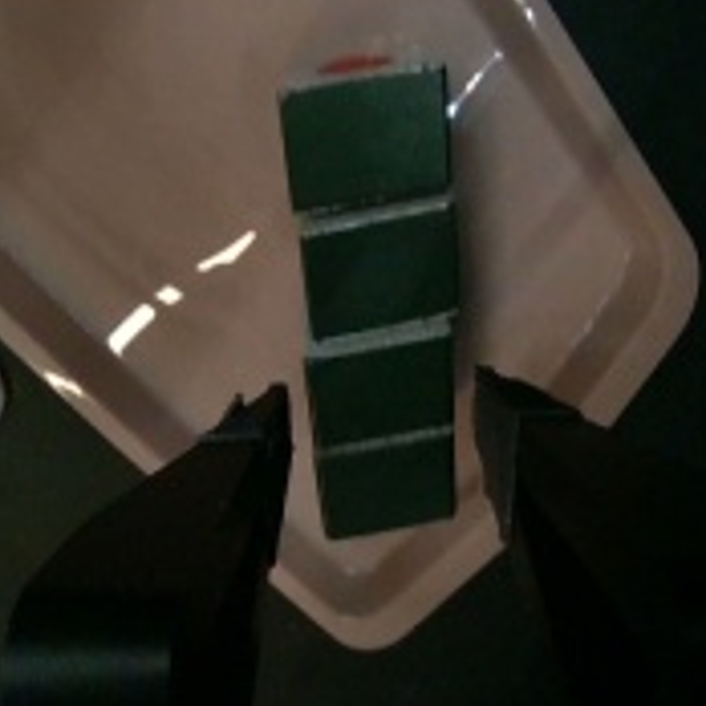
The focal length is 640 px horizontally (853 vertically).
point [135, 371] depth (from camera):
0.20 m.
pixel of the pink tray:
[75, 99]
